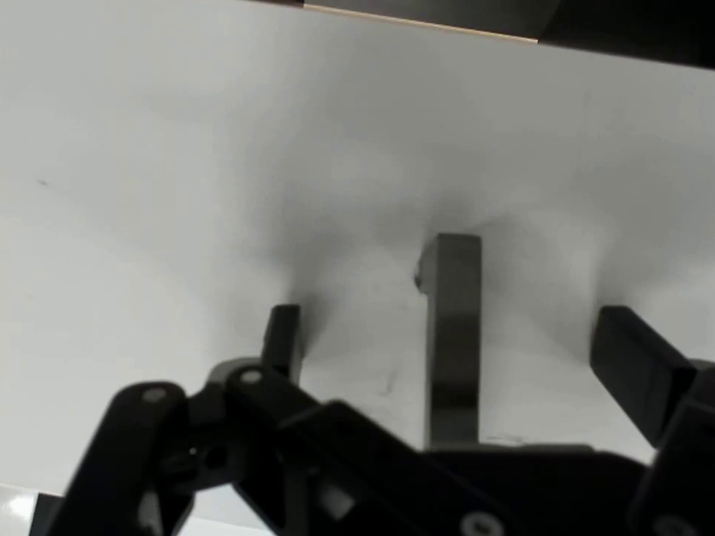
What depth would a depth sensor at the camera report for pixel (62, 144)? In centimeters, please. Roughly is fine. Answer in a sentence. The z-distance from the camera to pixel (62, 144) is 18 cm.
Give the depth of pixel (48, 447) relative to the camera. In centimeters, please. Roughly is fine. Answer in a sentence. The photo places pixel (48, 447) at a depth of 17 cm.
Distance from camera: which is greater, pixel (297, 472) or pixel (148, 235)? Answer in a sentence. Of the pair pixel (297, 472) and pixel (148, 235), the one farther out is pixel (148, 235).
